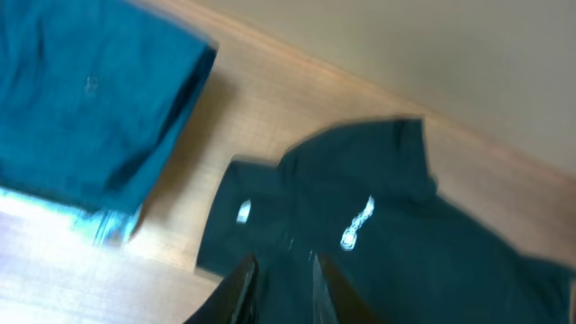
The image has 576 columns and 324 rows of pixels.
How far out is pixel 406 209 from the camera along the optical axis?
472 mm

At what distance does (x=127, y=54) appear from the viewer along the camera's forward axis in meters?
0.340

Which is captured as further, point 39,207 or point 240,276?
point 39,207

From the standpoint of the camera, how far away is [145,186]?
0.340m

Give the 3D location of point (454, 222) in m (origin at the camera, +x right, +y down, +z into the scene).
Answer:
(0.281, 0.102, 0.489)

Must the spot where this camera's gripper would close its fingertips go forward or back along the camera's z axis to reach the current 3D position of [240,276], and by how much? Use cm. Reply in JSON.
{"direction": "back", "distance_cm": 2.0}

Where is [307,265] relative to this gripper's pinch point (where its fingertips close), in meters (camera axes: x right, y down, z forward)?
(0.028, 0.116, 0.326)

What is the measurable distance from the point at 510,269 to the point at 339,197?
32.9 cm

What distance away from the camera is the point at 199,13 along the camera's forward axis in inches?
18.81

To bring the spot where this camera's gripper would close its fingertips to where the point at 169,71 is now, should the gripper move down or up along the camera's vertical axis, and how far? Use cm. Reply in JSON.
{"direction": "up", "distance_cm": 13.9}

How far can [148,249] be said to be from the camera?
1.265 ft

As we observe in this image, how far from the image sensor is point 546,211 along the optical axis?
53.7 centimetres

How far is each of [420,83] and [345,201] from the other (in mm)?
221

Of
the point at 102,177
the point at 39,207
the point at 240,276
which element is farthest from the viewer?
the point at 39,207

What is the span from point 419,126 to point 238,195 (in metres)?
0.338

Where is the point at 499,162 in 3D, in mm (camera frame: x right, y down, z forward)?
(394, 0, 539)

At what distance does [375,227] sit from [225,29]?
40.2cm

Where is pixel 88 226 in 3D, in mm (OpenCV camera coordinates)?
(-239, 76, 346)

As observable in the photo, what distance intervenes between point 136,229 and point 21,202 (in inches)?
5.57

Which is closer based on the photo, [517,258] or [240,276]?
[240,276]

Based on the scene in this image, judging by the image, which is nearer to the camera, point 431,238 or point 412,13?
point 412,13

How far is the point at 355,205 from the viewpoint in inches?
17.90

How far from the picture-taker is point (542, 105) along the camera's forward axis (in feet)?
1.346

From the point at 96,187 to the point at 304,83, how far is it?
335 mm

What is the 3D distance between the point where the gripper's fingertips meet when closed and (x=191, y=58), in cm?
30.9

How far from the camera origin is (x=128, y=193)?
0.332 meters

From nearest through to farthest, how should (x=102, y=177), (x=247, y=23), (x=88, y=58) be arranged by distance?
(x=102, y=177), (x=88, y=58), (x=247, y=23)
